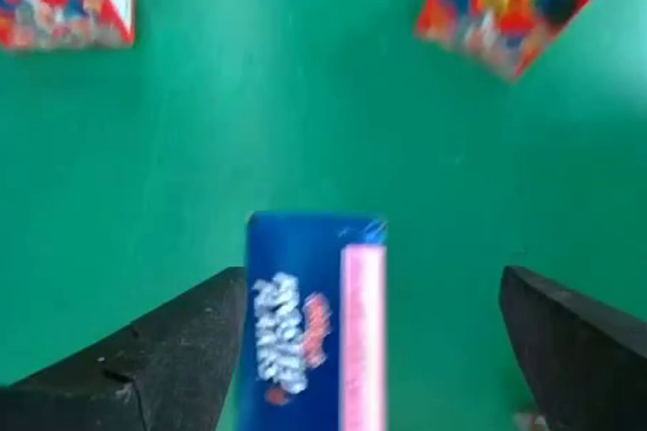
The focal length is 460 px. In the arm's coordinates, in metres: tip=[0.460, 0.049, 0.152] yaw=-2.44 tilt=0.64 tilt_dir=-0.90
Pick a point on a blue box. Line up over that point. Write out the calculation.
Blue box: at (317, 334)
Spot straight below the gripper: (374, 299)
Offset right in the image ≈ -0.016 m
Offset up in the image ≈ -0.010 m
Image right, in the arm's axes = (cos(yaw), sin(yaw)) = (cos(-2.44), sin(-2.44)) = (-0.764, -0.645)
Image up, in the arm's axes = (-sin(yaw), cos(yaw)) = (0.645, -0.764)
Move = offset right × image right + offset up × image up = -0.016 × (-0.764, -0.645) + (-0.010) × (0.645, -0.764) = (0.006, 0.018) m
Goal = tip + move = (0.460, 0.049) + (0.006, 0.018) = (0.466, 0.067) m
Length of the move = √(0.006² + 0.018²) = 0.019 m
Lined up before the move (within 0.02 m)? 0.019 < 0.02, so yes
